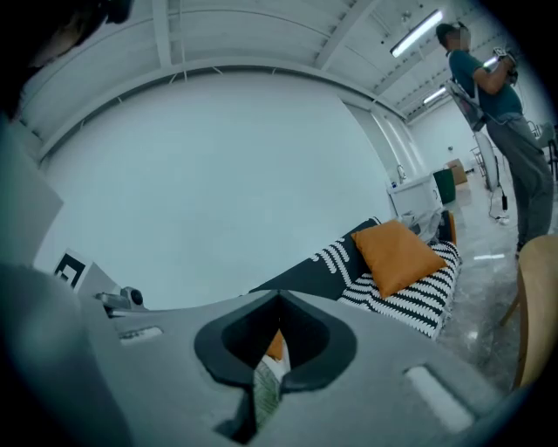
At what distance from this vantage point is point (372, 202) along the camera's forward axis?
1153 millimetres

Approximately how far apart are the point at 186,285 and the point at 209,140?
35.79 inches

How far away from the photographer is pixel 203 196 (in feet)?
2.222

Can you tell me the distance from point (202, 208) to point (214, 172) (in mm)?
233

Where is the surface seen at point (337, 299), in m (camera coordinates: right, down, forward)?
(0.341, 0.457, 0.708)

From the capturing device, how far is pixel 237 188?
75.1 centimetres

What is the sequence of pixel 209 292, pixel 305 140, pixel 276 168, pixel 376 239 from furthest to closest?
pixel 305 140 > pixel 276 168 > pixel 376 239 > pixel 209 292

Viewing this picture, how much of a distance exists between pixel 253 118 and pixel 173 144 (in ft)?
2.064

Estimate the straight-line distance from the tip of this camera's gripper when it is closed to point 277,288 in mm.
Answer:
636

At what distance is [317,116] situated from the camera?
113.1 cm

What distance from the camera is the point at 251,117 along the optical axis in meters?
0.869

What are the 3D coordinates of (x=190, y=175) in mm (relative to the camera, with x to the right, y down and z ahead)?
(-544, -298, 666)

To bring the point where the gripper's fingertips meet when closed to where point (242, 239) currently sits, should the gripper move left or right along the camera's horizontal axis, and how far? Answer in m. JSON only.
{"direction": "left", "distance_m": 0.211}

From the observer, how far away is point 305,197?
0.894 m

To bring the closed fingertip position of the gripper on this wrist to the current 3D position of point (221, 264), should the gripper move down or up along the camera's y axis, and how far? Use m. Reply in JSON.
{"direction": "down", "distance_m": 0.156}

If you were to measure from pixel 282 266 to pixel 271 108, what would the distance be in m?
1.305

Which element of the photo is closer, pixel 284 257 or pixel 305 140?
pixel 284 257

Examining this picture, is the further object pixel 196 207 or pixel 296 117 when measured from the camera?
pixel 296 117

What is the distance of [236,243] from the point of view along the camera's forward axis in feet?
2.298

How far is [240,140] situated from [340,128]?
1141 millimetres

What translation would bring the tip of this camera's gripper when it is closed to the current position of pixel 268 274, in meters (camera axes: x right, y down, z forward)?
(-0.067, 0.231, 0.620)

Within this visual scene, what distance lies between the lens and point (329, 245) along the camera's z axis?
0.864 metres

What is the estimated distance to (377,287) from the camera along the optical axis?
590mm

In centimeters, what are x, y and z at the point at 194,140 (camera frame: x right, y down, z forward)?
(-58.0, -56.0, 69.8)

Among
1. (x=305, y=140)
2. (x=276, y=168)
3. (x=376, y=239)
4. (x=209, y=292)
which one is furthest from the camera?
(x=305, y=140)

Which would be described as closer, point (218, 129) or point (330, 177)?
point (218, 129)

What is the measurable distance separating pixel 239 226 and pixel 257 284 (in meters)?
0.339
